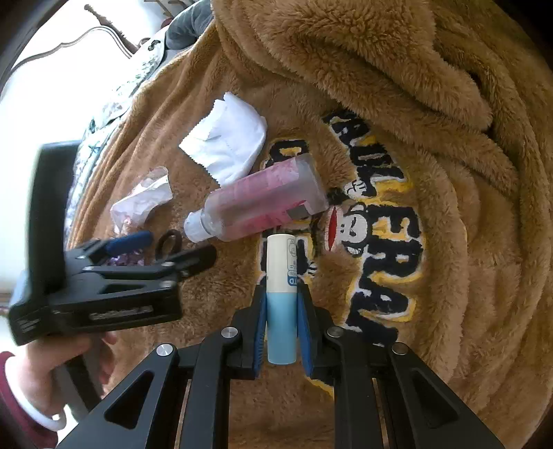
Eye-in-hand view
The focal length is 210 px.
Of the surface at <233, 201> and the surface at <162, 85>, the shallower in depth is the surface at <233, 201>.
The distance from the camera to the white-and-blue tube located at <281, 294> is 0.109 m.
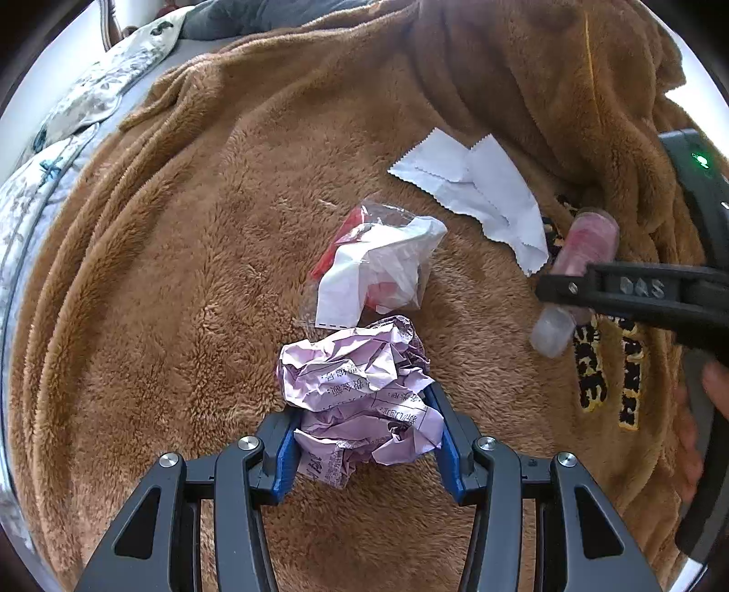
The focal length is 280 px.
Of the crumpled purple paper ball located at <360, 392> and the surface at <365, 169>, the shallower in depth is the crumpled purple paper ball located at <360, 392>.
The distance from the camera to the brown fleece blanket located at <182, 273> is 0.154 m.
